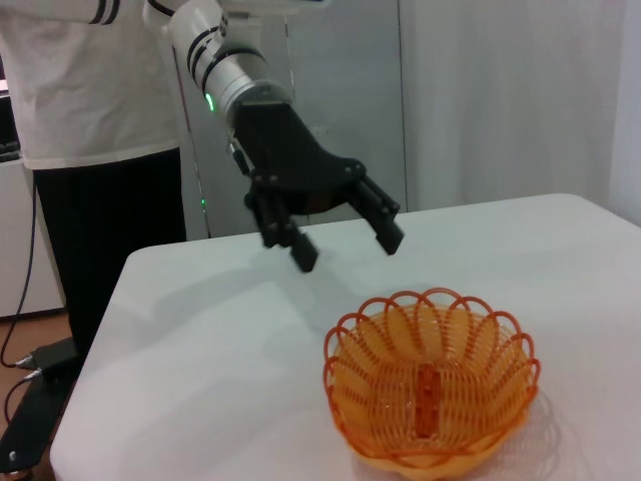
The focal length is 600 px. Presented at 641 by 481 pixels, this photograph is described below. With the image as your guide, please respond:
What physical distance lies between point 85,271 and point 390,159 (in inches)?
41.63

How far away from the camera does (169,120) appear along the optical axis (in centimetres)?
116.7

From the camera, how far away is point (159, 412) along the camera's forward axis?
0.454 meters

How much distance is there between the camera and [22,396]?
1.584 m

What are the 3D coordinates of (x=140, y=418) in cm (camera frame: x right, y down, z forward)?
(-13.7, 12.9, 44.9)

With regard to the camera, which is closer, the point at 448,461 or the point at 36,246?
the point at 448,461

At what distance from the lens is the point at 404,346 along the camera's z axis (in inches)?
18.38

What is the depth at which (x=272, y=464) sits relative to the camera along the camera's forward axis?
39.8 centimetres

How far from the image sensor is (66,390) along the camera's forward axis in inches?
59.39

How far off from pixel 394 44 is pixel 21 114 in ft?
3.659

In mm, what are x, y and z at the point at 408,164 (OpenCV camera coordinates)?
(255, -245, 1915)

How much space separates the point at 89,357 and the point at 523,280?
418 millimetres

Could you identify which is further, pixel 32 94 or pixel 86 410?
pixel 32 94

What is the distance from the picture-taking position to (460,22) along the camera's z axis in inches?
55.73

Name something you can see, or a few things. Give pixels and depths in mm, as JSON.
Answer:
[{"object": "basket", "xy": [431, 386], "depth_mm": 434}, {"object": "white shirt", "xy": [90, 100], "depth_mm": 1024}]

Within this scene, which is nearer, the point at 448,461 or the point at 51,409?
the point at 448,461

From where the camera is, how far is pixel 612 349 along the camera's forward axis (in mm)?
494

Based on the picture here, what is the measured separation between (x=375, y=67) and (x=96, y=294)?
1062 millimetres
